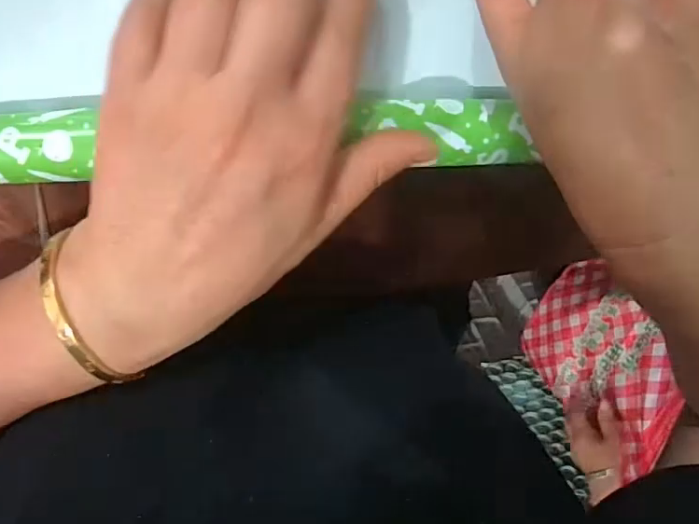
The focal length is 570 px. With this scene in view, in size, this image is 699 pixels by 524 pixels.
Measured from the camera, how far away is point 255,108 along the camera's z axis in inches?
6.17

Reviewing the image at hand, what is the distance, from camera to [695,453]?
0.808 ft

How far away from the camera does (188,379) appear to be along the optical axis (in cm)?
26.3

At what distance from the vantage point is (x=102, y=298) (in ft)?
0.561

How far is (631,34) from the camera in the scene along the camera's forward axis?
0.141 meters

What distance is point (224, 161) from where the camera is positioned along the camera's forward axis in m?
0.157

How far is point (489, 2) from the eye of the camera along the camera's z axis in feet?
0.623
